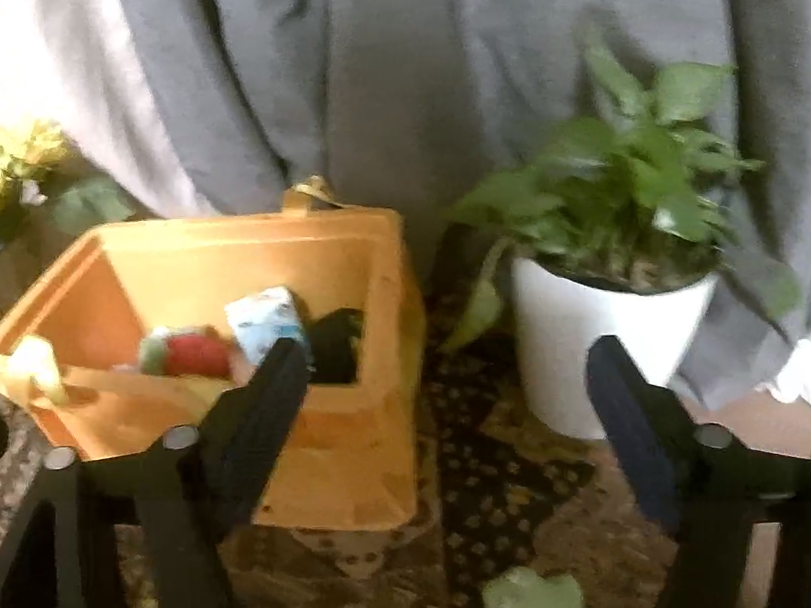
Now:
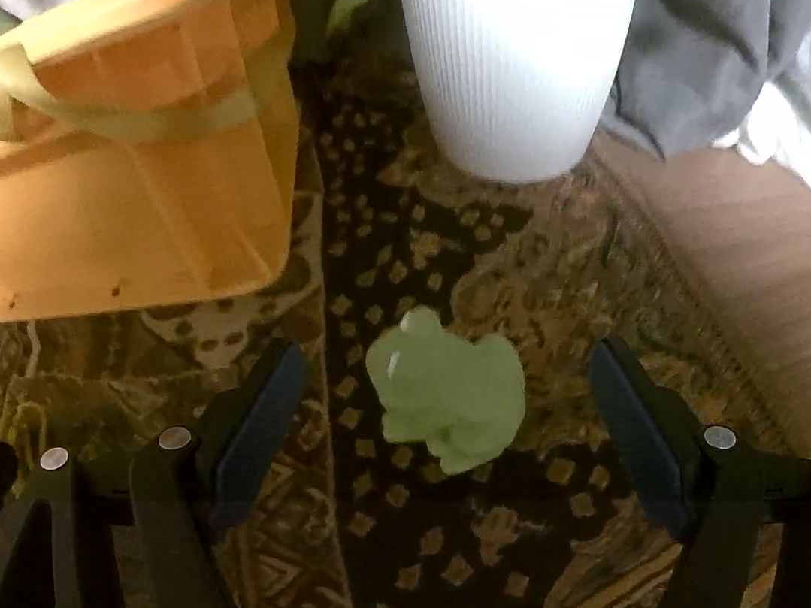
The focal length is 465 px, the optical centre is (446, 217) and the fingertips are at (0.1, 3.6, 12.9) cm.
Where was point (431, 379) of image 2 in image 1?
[518, 595]
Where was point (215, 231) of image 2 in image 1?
[357, 477]
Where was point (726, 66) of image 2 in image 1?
[766, 344]
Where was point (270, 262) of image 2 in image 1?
[403, 508]
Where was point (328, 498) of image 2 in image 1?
out of view
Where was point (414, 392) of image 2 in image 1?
[505, 603]
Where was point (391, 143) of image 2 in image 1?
[488, 392]
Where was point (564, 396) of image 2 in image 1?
out of view
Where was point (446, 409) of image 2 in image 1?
out of view
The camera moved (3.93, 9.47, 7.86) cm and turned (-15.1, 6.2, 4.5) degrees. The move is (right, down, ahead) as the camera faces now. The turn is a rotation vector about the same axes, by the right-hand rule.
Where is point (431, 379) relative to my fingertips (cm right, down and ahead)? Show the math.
In image 1: (518, 595)
Lens distortion: too large to triangulate
Estimated depth ≈ 14.7 cm
Right of the camera ≈ -0.5 cm
Down from the camera ≈ 5.4 cm
From the fingertips = (right, down, depth) - fingertips = (-0.5, 5.4, 14.7) - (0.1, 3.6, 12.9) = (-0.6, 1.8, 1.8) cm
Would the fingertips close on that exact spot? no
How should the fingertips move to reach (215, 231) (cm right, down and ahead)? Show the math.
In image 1: (357, 477)
Lens distortion: too large to triangulate
Estimated depth ≈ 19.1 cm
Right of the camera ≈ -10.4 cm
Down from the camera ≈ 0.6 cm
From the fingertips = (right, down, depth) - fingertips = (-10.4, 0.6, 19.1) - (0.1, 3.6, 12.9) = (-10.5, -3.0, 6.2) cm
Would the fingertips close on that exact spot? no
